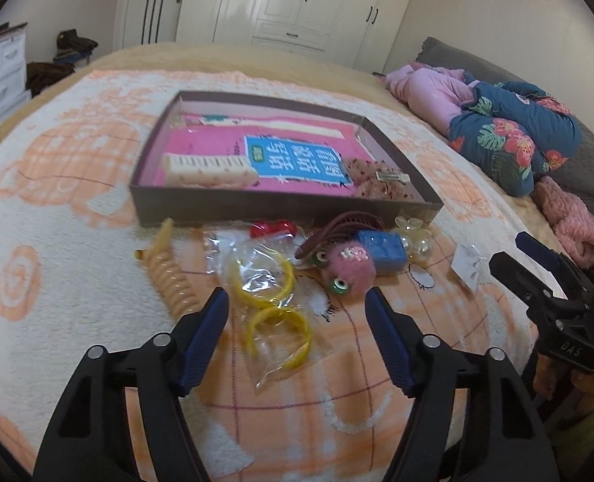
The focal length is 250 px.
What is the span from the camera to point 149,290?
0.13 m

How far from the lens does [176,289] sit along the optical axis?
0.410 ft

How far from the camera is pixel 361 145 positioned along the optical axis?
36.4 cm

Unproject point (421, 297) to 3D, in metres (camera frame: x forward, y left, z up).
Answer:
(0.184, -0.104, -0.048)

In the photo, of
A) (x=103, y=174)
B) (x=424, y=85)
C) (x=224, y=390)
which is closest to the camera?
(x=224, y=390)

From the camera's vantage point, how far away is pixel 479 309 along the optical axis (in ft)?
0.62

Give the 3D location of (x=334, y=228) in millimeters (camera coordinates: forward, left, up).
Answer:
(162, -25, 8)

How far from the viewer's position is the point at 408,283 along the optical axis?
19.3 cm

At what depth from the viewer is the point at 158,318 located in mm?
120

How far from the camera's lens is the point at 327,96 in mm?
528

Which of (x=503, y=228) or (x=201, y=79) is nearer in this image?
(x=503, y=228)

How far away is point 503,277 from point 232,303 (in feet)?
0.58

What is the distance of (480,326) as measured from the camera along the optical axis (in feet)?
0.57

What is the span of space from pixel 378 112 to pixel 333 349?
2.059 ft

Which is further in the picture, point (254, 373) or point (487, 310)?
point (487, 310)

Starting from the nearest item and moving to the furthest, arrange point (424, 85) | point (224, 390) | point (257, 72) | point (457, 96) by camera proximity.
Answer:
1. point (224, 390)
2. point (257, 72)
3. point (457, 96)
4. point (424, 85)

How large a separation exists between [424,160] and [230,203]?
1.317 ft

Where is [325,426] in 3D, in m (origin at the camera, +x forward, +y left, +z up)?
(0.105, -0.016, -0.101)

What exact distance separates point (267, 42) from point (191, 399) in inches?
108.54

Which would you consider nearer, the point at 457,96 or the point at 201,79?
the point at 201,79

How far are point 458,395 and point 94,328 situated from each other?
24.7cm

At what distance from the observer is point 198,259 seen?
15.5cm

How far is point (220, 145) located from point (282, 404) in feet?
0.83
